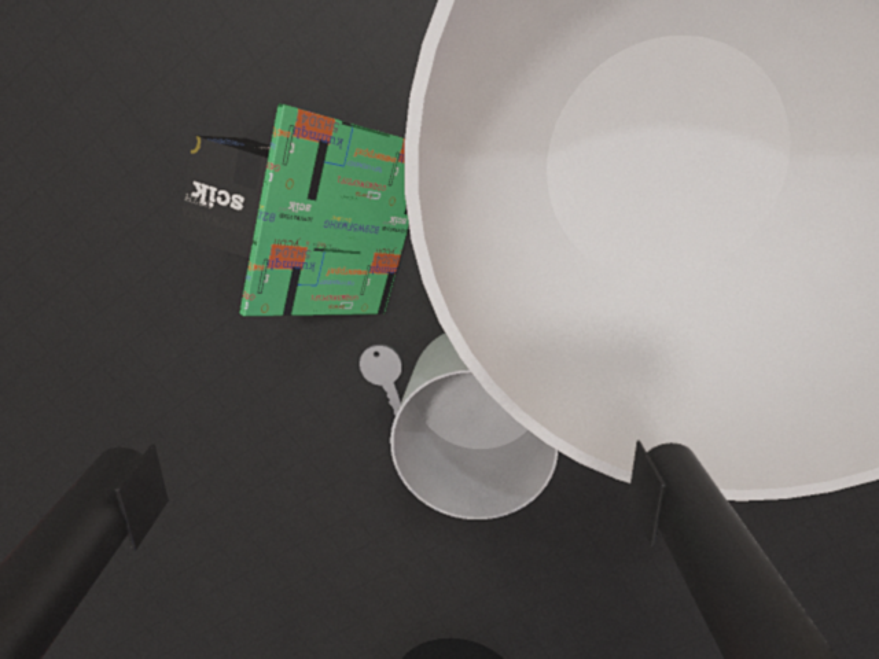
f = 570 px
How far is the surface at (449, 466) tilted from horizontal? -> ~90 degrees.
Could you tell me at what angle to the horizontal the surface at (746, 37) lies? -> ~43 degrees.
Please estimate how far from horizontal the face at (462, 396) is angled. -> ~0 degrees.
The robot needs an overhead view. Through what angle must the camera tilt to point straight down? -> ~18 degrees.
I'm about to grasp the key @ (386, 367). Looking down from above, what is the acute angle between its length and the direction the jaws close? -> ~55 degrees.
